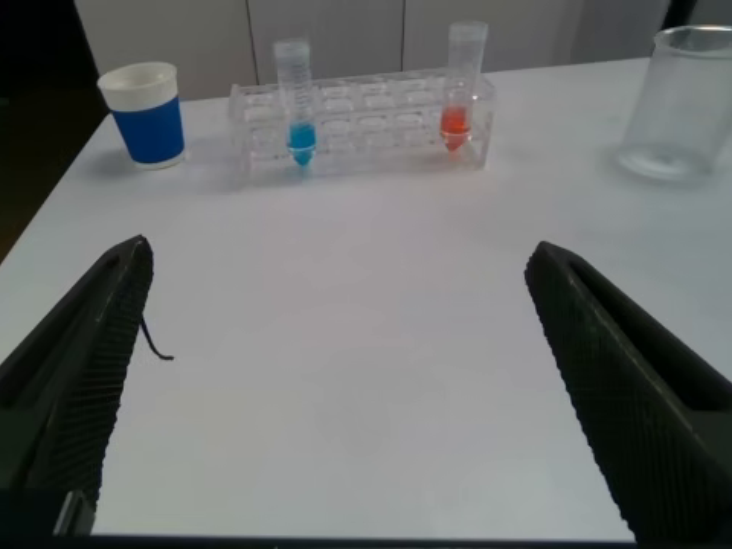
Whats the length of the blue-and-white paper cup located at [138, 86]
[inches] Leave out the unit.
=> 4.2
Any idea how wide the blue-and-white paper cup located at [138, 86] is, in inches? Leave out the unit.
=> 2.5
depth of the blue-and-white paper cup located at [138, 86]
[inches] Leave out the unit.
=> 20.0
